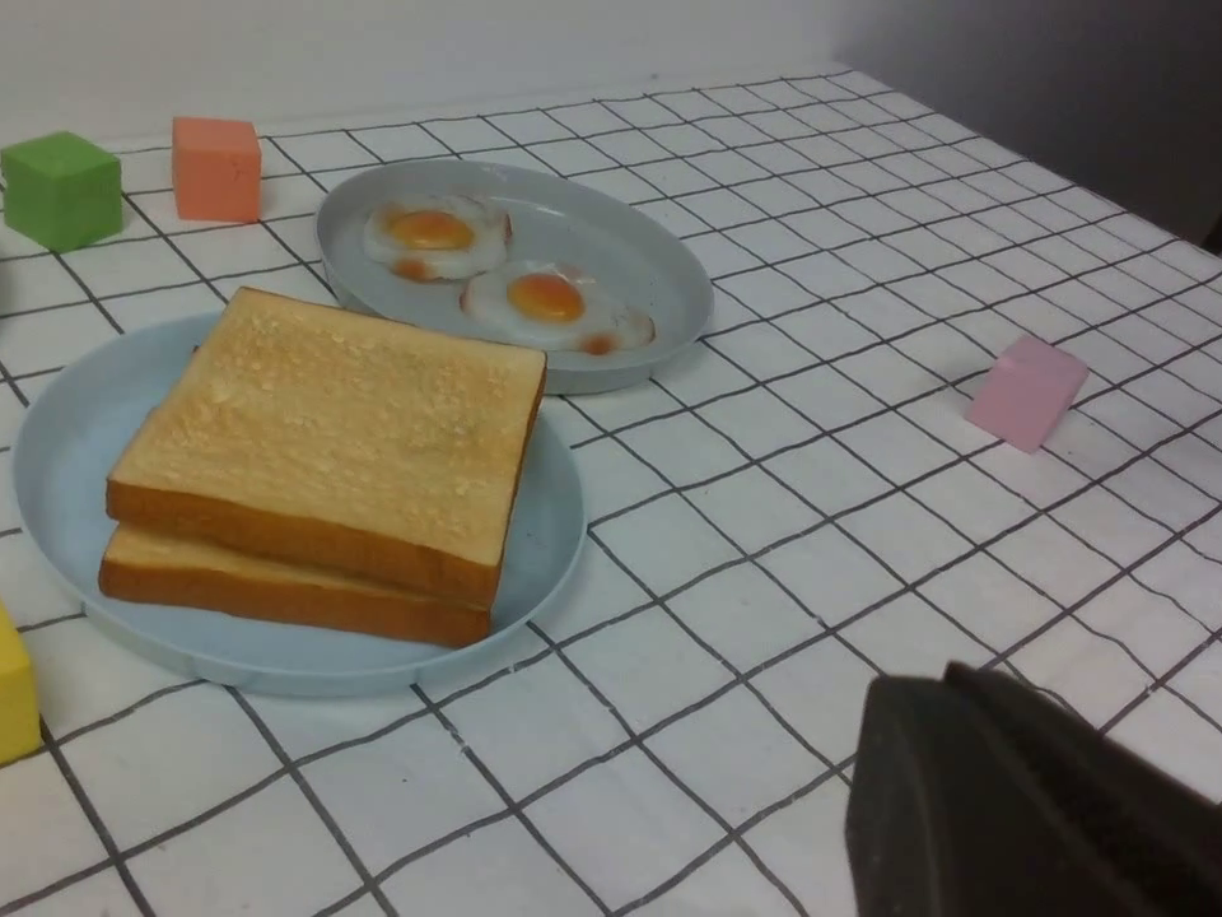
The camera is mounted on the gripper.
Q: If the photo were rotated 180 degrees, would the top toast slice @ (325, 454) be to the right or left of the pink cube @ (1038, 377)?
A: right
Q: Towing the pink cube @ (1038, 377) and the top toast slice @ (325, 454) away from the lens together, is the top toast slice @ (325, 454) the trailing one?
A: yes
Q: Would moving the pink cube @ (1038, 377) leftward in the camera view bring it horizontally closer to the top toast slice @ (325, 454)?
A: yes
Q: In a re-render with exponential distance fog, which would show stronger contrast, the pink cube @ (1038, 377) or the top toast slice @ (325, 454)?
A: the top toast slice
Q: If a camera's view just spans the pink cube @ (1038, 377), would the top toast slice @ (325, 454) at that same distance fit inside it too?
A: no
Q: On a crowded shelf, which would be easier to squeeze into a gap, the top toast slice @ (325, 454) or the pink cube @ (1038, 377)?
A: the pink cube
